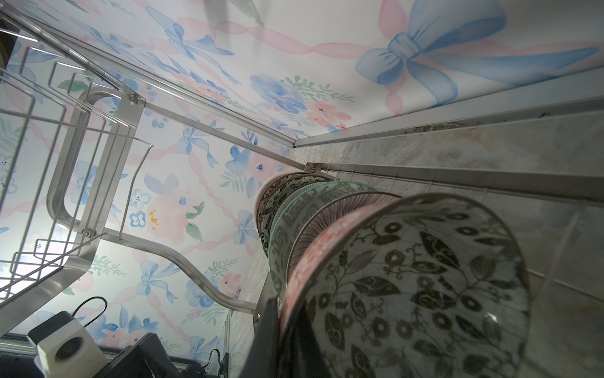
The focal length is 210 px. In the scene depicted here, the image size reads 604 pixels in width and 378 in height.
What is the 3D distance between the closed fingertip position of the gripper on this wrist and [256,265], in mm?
699

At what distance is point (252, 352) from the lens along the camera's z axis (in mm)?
66

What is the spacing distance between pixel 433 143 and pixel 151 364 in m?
0.421

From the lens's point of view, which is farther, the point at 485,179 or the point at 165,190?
the point at 165,190

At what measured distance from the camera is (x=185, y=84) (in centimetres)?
72.2

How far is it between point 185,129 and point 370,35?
767 millimetres

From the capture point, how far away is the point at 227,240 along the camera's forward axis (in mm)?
900

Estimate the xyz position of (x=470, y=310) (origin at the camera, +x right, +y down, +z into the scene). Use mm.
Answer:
(102, 63, 117)

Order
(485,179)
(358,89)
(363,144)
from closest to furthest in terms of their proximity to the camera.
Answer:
1. (485,179)
2. (358,89)
3. (363,144)

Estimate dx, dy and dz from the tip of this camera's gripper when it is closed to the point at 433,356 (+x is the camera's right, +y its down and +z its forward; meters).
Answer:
(0.086, 0.039, 0.026)

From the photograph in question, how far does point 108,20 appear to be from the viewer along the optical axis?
17.90 inches

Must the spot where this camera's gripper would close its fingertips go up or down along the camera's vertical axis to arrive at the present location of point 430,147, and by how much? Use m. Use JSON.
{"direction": "up", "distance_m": 0.092}

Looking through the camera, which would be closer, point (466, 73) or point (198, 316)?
point (466, 73)

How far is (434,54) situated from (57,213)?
0.493 m

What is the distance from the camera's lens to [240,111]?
788 millimetres

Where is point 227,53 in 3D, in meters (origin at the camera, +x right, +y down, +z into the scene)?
(-0.102, -0.225, 0.376)

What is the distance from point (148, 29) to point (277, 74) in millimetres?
284

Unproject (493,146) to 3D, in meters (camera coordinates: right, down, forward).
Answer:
(0.171, -0.032, 0.174)

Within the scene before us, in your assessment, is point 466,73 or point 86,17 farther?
point 86,17

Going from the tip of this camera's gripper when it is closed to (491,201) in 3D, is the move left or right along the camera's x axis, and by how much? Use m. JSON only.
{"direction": "right", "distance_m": 0.159}

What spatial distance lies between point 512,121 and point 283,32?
24.3 centimetres

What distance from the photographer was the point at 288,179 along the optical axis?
27.1cm

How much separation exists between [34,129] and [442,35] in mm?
1097

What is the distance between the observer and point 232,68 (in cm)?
43.6

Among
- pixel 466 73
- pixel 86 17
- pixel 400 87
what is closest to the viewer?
pixel 466 73

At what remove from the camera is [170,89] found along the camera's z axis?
768mm

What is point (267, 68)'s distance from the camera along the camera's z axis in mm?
367
